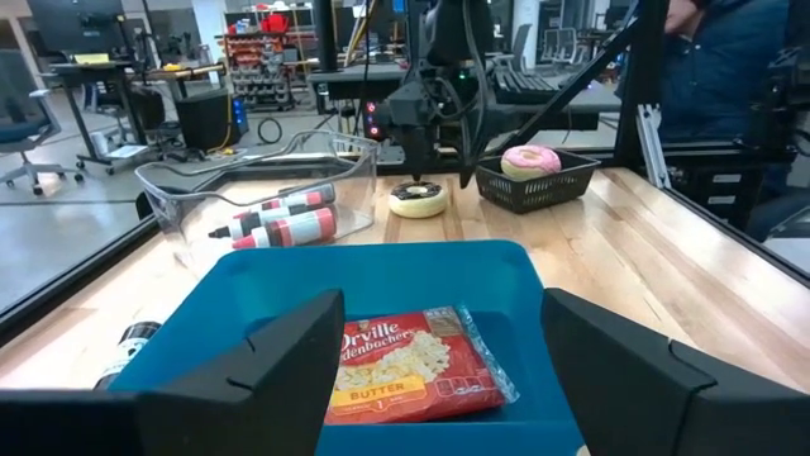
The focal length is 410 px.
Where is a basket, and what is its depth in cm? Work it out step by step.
Location: (524, 196)
Edges: (478, 188), (591, 177)
Size in pixels = sqrt((591 - 478)**2 + (188 - 177)**2) = 114 px
Physical size ~ 16.1 cm
Distance = focal length * physical size / size in pixels = 410 * 16.1 / 114 = 57.9 cm
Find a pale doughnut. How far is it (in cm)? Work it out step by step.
Location: (418, 198)
Edges: (389, 200), (447, 200)
Size in pixels = 447 - 389 = 58 px
Physical size ~ 8.0 cm
Distance = focal length * physical size / size in pixels = 410 * 8.0 / 58 = 56.6 cm
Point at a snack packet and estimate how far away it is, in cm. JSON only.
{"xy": [420, 373], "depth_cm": 28.0}
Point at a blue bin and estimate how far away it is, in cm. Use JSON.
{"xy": [395, 278], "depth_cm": 35.6}
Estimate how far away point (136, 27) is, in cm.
370.7
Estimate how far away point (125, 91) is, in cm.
370.3
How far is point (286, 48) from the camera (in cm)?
492.3
